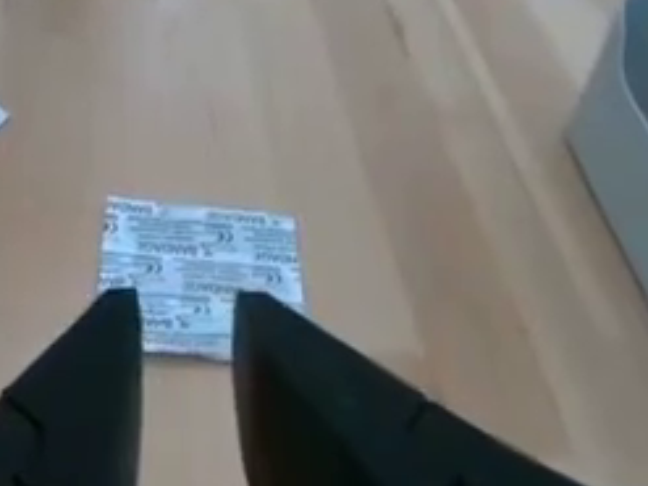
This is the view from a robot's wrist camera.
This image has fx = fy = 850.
(1) How far is pixel (463, 72) located from pixel (546, 103) (mm)?
Solution: 48 mm
(2) Is pixel (250, 285) further away from the camera than pixel (389, 185)?
Solution: No
(3) how far pixel (308, 169) from pixel (554, 166)
Use mm.
Solution: 131 mm
(4) whats closer to the camera pixel (308, 169) or pixel (463, 72)
Solution: Pixel (308, 169)
(5) Work out how far pixel (213, 437) is from the camera's viewpoint. Use mm.
Solution: 334 mm
(6) Could you tell me how far apart pixel (213, 437) and pixel (250, 285) really are (mm)?
Solution: 77 mm
